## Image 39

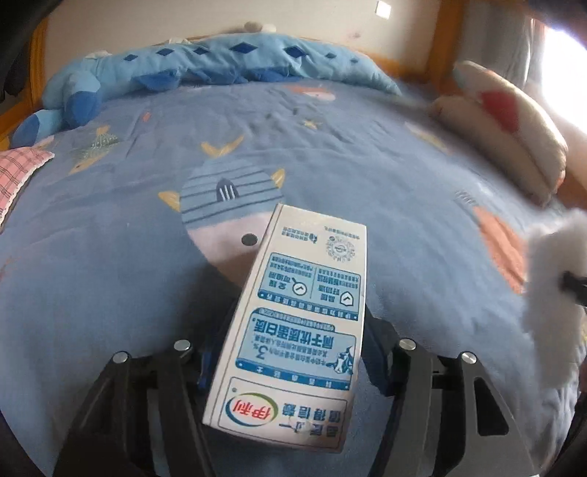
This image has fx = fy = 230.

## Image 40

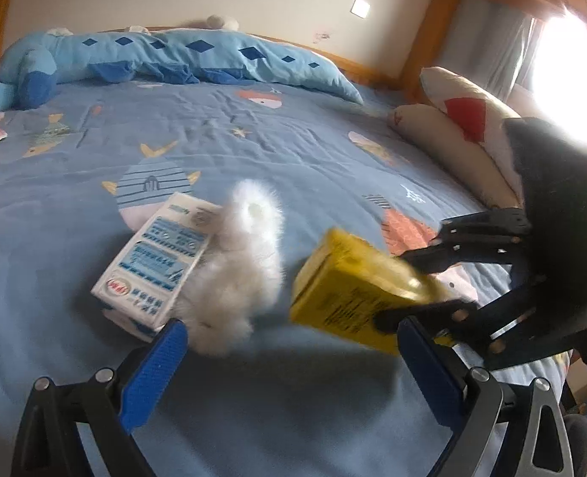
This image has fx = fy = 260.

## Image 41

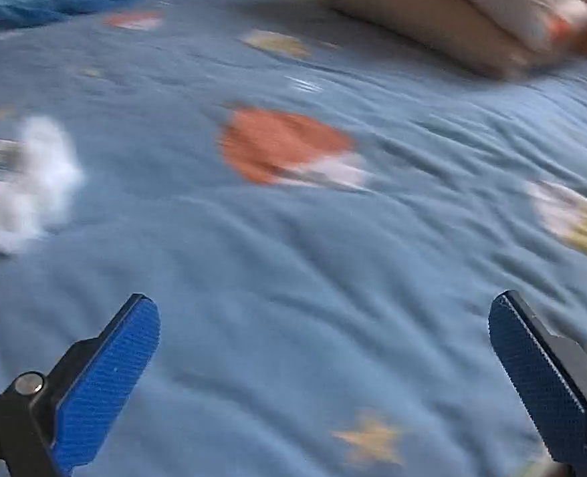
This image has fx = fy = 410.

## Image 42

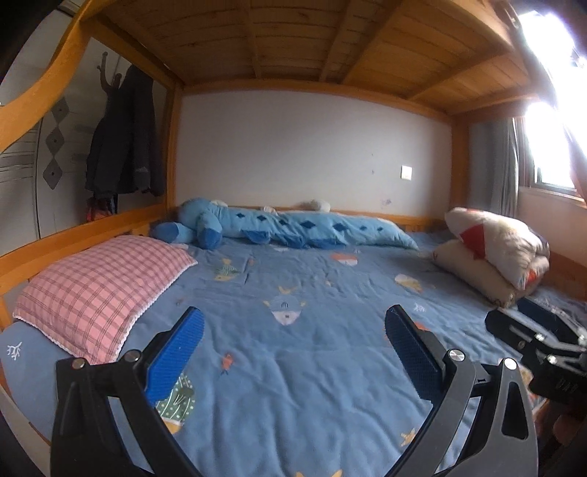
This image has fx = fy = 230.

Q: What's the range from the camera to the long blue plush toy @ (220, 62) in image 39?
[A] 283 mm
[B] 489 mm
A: B
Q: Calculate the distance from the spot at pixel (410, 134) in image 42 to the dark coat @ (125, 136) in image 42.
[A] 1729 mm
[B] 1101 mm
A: A
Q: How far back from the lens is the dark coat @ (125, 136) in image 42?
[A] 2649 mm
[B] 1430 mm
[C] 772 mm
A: C
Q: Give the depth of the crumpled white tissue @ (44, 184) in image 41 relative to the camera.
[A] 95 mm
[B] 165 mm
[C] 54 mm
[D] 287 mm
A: D
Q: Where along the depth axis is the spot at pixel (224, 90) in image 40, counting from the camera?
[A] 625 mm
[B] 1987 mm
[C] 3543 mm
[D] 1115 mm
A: A
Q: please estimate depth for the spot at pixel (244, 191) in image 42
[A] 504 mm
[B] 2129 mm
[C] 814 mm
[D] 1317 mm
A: D
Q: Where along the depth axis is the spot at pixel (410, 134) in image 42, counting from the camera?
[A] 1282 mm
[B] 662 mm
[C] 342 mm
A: A
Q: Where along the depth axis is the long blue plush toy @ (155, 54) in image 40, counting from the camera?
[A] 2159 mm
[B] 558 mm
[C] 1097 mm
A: B
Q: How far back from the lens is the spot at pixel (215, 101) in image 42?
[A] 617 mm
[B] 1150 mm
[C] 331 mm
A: B
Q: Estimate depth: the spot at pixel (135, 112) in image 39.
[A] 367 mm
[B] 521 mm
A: A
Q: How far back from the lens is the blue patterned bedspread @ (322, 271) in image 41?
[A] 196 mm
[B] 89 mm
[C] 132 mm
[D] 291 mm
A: D
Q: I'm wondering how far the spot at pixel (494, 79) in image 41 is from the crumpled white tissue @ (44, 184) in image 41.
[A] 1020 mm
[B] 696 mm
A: B
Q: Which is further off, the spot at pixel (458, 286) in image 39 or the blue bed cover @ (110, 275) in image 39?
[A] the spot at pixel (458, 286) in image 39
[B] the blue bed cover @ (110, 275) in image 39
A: A
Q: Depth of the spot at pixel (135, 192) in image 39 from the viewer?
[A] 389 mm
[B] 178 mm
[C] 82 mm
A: B
